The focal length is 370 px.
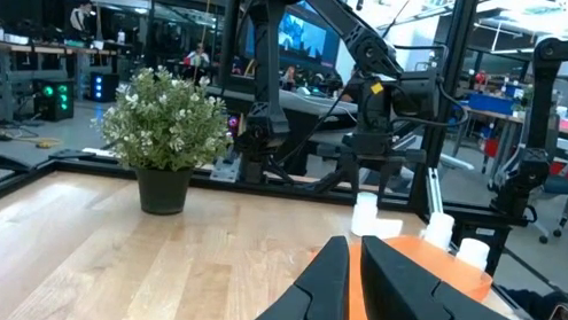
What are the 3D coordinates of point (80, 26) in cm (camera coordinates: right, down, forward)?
(-199.1, -130.6, 392.2)

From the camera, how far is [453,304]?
0.06 m

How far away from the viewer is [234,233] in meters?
0.55

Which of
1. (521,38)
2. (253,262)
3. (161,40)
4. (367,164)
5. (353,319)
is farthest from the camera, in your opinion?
(161,40)

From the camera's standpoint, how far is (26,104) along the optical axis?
3.54 metres

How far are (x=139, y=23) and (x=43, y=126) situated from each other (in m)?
1.53

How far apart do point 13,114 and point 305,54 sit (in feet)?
10.25

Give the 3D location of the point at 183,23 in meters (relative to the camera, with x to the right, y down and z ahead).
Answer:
(-1.084, -1.479, 4.240)

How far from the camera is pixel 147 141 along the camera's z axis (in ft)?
1.62

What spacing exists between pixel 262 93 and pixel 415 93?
29.0 centimetres

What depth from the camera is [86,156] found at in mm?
736

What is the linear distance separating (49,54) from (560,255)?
475.9cm

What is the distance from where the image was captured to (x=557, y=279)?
2.13m

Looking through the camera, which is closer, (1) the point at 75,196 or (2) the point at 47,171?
(1) the point at 75,196

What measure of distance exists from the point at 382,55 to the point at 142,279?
0.46 meters

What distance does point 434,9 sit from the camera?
3.43 meters

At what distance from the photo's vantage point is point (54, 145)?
300.8 cm

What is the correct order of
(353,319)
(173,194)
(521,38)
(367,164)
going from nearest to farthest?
1. (353,319)
2. (173,194)
3. (367,164)
4. (521,38)

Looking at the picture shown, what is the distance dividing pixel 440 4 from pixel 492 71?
2.707ft

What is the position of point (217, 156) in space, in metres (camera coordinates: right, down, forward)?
(-0.094, -0.004, 0.544)

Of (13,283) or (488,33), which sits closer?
(13,283)

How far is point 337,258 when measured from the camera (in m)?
0.09
